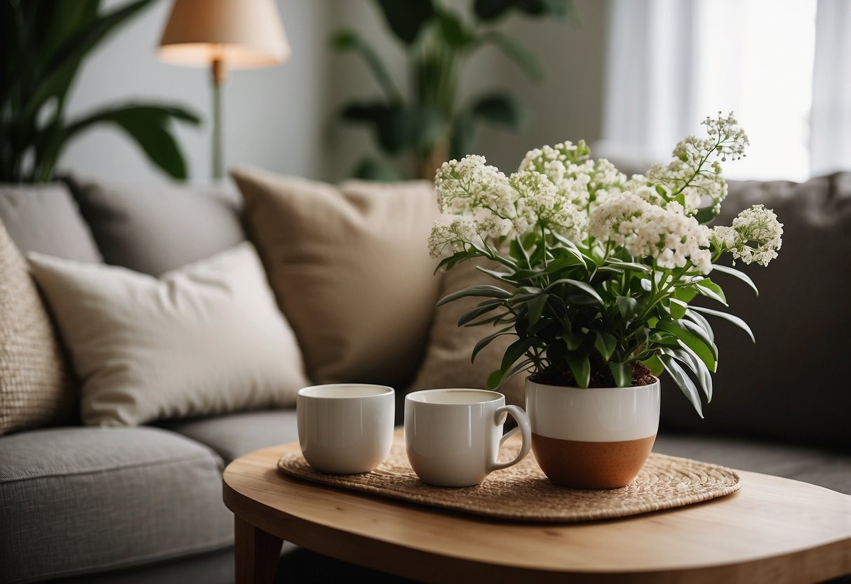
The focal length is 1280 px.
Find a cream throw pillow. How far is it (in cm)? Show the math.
Pixel: (171, 339)
Edges: (56, 321), (302, 359)
Size in the image = √((302 − 56)² + (359 − 321)²) = 249 px
True size ≈ 37.1 cm
Distance from the camera = focal length × true size / size in the image = 1280 × 37.1 / 249 = 190.7 cm
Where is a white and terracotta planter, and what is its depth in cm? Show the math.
Pixel: (592, 432)
Edges: (532, 432), (655, 432)
Size in the image = 655 − 532 = 123 px
True size ≈ 12.4 cm
Distance from the camera = focal length × true size / size in the image = 1280 × 12.4 / 123 = 129.0 cm
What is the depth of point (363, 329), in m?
2.071
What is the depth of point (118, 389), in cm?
183.2
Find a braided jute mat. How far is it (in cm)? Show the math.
Pixel: (536, 488)
Edges: (278, 464), (734, 491)
Size in the image = √((734 − 278)² + (491 − 464)²) = 457 px
True size ≈ 46.5 cm
Distance from the camera = focal length × true size / size in the image = 1280 × 46.5 / 457 = 130.2 cm
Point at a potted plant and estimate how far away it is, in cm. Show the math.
Pixel: (600, 286)
Edges: (577, 485), (612, 166)
Size in the image = √((612 − 577)² + (485 − 166)²) = 321 px
True size ≈ 32.6 cm
Distance from the camera = focal length × true size / size in the image = 1280 × 32.6 / 321 = 130.0 cm
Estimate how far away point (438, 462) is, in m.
1.290
